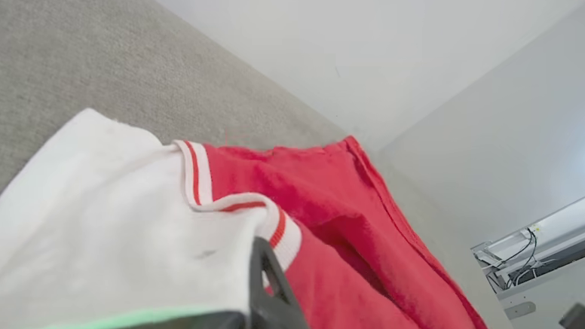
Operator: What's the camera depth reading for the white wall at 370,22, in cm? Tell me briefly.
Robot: 57.5 cm from the camera.
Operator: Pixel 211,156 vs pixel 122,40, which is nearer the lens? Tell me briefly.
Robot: That's pixel 211,156.
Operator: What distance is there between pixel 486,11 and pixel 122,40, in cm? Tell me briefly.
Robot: approx 57.9 cm
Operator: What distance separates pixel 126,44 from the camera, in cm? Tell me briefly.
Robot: 24.1 cm, roughly.
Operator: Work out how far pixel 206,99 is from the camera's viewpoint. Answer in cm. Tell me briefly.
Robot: About 26.6 cm.
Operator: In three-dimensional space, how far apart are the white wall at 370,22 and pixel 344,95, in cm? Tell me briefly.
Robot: Looks like 13.3 cm.
